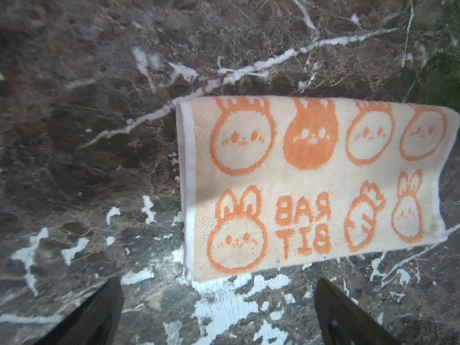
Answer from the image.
the towel seen at 310,178 est. width = 13 cm
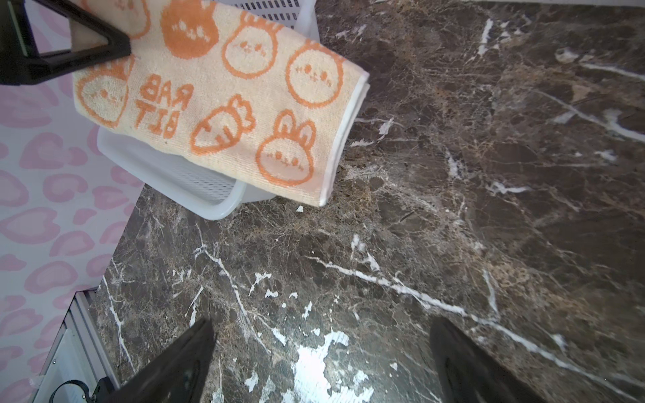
the orange bunny seen at 283,157 est. width = 4 cm
